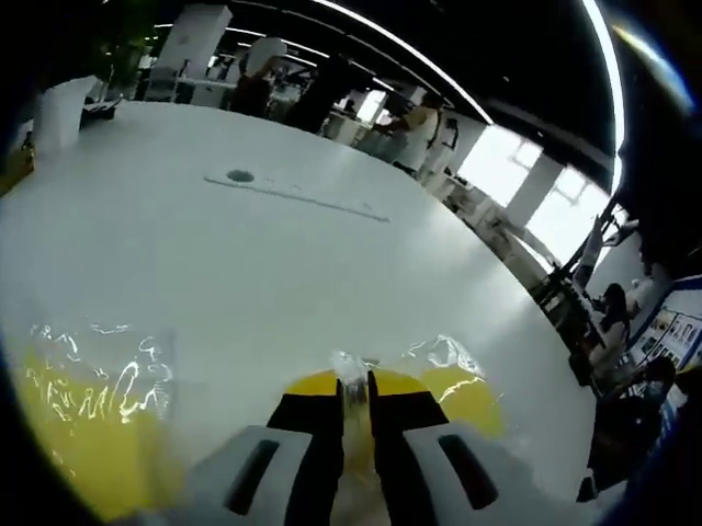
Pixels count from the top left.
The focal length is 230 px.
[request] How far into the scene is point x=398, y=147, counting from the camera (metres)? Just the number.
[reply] 1.867
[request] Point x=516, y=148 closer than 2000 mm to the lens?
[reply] No
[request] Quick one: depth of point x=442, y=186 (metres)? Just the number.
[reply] 4.172
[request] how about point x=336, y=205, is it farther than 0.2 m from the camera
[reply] Yes
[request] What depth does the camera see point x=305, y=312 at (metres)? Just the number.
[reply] 0.167
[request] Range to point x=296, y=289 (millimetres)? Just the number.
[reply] 181
